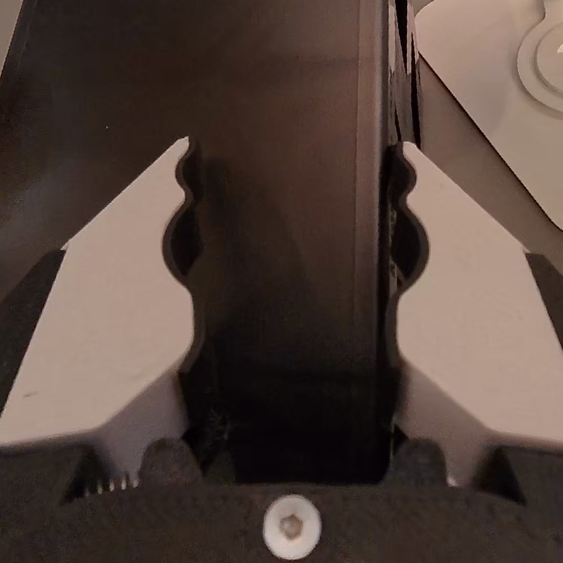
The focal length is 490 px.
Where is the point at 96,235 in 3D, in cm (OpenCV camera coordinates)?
(-3.6, -1.0, 9.6)

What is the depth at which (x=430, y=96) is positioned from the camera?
352 millimetres

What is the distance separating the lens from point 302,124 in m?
0.143

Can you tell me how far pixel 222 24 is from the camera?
0.524 ft

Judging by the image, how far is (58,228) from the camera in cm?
16.6

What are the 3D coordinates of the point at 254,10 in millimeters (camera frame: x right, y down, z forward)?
(-10, -97, 157)

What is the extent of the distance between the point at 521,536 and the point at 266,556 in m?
0.026

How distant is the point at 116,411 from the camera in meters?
0.069

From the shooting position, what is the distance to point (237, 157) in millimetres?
148

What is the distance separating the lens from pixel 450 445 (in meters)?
0.072

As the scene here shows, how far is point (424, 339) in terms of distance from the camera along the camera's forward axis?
0.077 metres

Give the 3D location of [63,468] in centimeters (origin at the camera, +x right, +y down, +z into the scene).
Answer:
(-2.6, 2.1, 6.4)

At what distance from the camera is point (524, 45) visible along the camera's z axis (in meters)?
0.325
